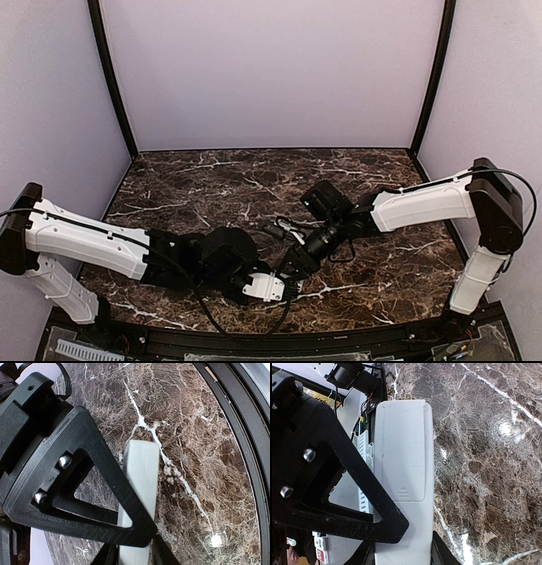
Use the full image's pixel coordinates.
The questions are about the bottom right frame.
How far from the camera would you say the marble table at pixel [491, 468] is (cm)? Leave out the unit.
14.5
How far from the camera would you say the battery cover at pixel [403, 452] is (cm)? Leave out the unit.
8.1
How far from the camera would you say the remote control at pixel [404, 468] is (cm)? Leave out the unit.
8.0
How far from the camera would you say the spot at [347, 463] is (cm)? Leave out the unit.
6.4
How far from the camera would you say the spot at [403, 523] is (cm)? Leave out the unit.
7.2
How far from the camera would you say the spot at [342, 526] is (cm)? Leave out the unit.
6.1
